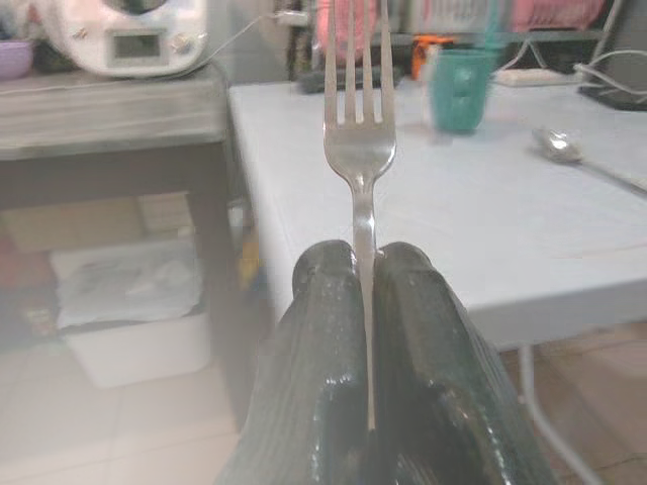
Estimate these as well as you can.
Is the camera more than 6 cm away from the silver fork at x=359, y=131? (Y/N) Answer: Y
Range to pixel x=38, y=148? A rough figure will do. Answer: The depth is 50 cm.
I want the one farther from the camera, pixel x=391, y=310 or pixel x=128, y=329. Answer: The farther one is pixel x=128, y=329.
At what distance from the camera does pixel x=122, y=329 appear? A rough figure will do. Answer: I'd estimate 92 cm.
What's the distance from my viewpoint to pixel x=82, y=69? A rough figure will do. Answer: Approximately 98 cm.
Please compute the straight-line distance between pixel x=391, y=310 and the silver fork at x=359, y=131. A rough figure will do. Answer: Looks like 7 cm.
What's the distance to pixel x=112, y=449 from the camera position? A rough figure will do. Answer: It's 89 cm away.
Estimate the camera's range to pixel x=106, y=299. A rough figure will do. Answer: I'd say 91 cm.
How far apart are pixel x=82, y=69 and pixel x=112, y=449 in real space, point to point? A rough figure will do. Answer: Around 87 cm.
